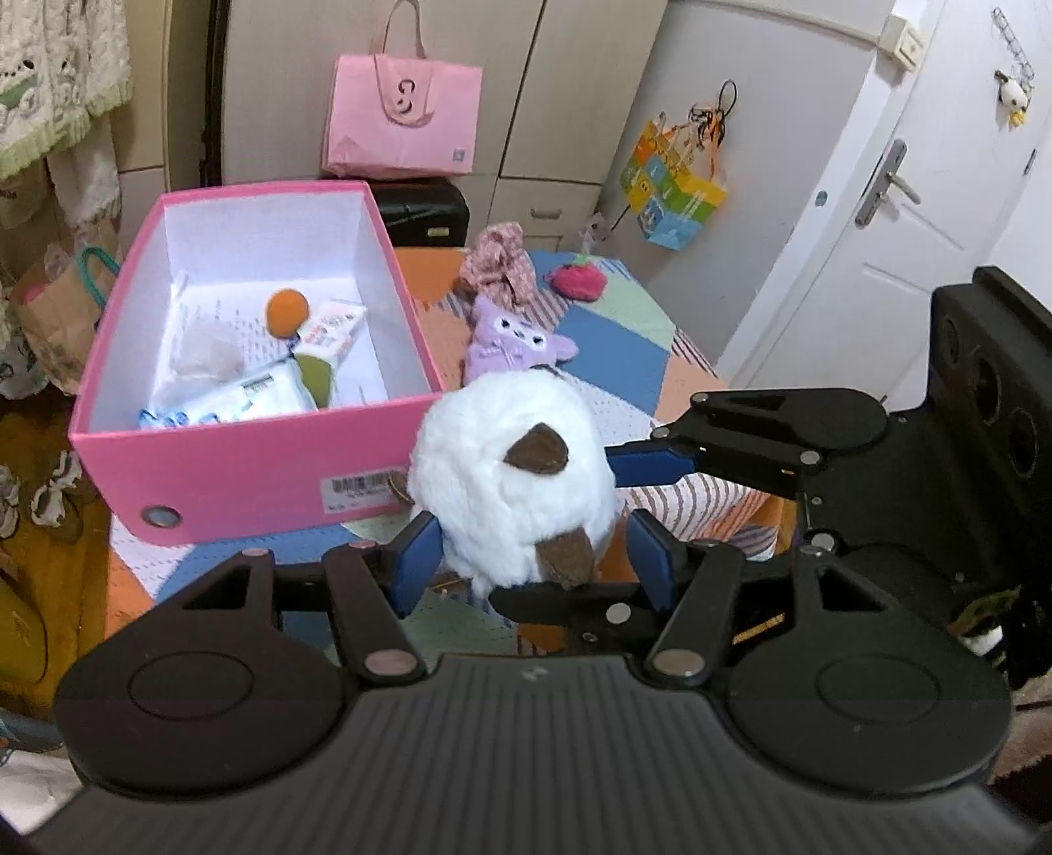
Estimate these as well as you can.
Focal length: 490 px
For someone facing the lens head-on, which arm, right or left, could reach the pink box near column 206, row 247 without crossing their body?
right

To tow the pink box near column 206, row 247 further from the centre of the photo, which side of it should the rope be tied to, right or left?
left

